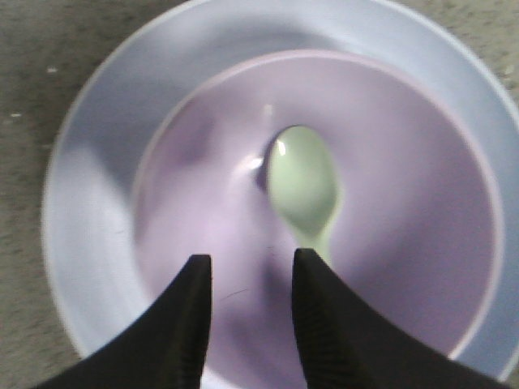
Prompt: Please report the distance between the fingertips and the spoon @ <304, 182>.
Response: 8 cm

